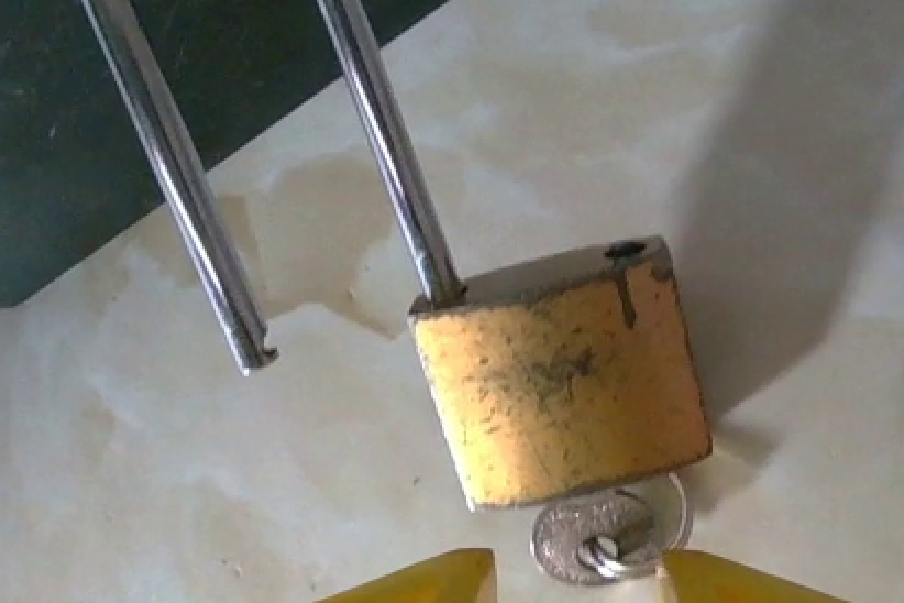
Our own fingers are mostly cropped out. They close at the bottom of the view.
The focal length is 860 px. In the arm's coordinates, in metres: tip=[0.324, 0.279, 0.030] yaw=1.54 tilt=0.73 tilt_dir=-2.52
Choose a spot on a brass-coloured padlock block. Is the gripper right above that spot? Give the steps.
Brass-coloured padlock block: pixel (559, 366)
Going straight down, the gripper lands at: (649, 551)
Offset right in the image ~ -0.001 m
Offset up in the image ~ 0.024 m
Image right, in the arm's axes = (cos(yaw), sin(yaw)) = (cos(1.54), sin(1.54)) = (0.031, 1.000)
Image up, in the arm's axes = (-sin(yaw), cos(yaw)) = (-1.000, 0.031)
Move = offset right * image right + offset up * image up = -0.001 * (0.031, 1.000) + 0.024 * (-1.000, 0.031) = (-0.024, 0.000) m
Target = tip + move = (0.324, 0.279) + (-0.024, 0.000) = (0.300, 0.279) m
Length of the move = sqrt((-0.024)**2 + 0.000**2) = 0.024 m
Lined up (within 0.02 m)? 0.024 >= 0.02, so no
